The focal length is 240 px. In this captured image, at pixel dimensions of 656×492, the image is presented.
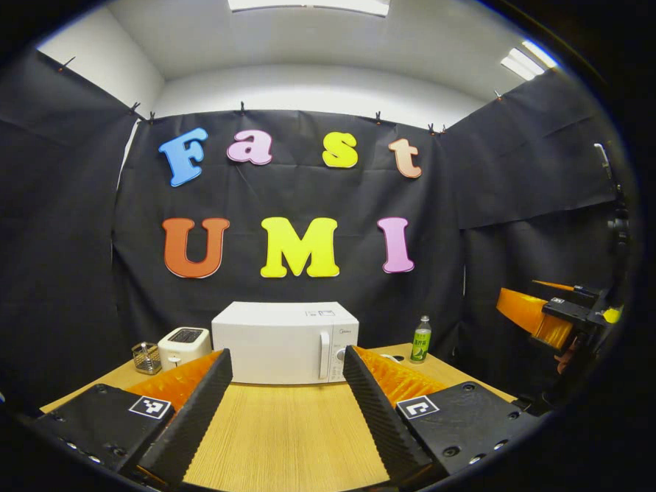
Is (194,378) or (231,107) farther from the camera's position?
(231,107)

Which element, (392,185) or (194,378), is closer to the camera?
(194,378)

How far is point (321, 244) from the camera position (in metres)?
1.02

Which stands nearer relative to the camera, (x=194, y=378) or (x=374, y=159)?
(x=194, y=378)

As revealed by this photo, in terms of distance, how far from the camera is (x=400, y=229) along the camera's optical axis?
1091 millimetres

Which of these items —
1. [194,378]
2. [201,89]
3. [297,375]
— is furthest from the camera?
[201,89]

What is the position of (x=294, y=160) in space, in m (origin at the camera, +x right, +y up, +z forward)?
(-0.149, 0.474, 1.068)

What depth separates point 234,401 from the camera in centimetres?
43.8

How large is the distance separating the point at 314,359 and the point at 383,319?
52.9 cm

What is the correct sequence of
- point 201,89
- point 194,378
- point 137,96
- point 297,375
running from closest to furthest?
point 194,378 → point 297,375 → point 137,96 → point 201,89

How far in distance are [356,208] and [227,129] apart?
0.80 meters

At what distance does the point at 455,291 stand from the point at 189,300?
50.49 inches

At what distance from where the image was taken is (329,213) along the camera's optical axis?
106.2 cm

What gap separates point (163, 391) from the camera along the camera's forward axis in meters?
0.07

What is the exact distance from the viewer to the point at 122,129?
67.7cm

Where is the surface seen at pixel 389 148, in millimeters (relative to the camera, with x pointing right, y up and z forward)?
(357, 609, 1182)

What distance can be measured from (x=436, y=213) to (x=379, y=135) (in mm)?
589

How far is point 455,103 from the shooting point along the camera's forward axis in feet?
5.14

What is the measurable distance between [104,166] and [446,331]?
1903 mm

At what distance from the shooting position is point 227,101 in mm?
1042

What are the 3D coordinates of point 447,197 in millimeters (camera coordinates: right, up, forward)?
(671, 299, 1170)

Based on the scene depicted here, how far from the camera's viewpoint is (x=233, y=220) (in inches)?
37.61

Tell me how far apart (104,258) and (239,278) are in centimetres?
62.9
